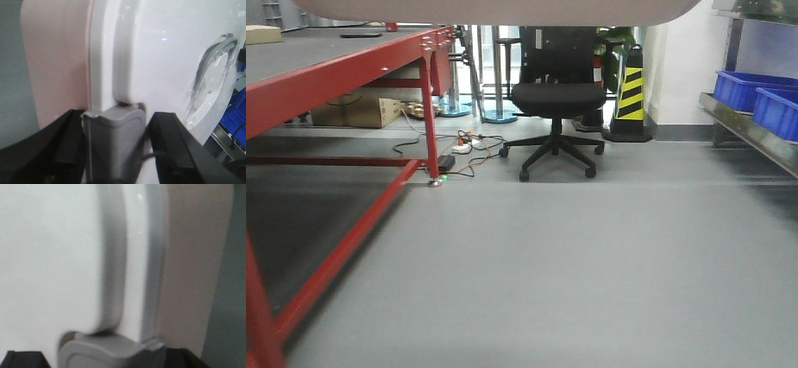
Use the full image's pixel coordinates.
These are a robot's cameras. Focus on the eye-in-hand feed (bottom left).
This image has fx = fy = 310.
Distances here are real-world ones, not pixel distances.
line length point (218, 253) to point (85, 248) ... 5.5 cm.
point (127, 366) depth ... 9.4 cm.
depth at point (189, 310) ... 12.1 cm.
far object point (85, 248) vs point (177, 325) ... Point (177, 325).
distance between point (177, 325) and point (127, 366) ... 3.1 cm.
